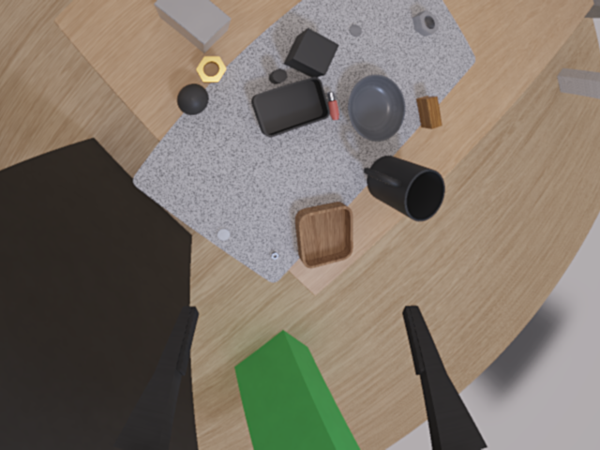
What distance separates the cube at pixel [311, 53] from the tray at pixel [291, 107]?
roughly 0.082m
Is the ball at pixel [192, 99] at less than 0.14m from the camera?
no
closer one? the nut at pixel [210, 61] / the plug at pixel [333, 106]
the nut
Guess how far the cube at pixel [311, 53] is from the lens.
roughly 0.309m
